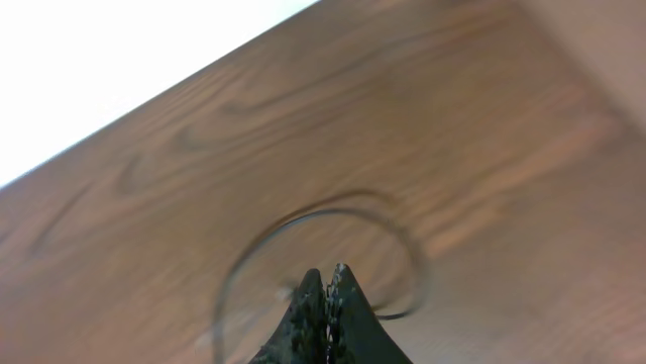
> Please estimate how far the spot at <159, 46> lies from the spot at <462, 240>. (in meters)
Roughly 0.41m.
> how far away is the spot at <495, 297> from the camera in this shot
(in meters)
Roughly 0.34m.
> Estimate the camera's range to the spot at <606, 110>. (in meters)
Roughly 0.36m.
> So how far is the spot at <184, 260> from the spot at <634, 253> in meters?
Roughly 0.49m.
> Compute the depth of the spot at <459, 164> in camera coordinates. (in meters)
Roughly 0.37m.
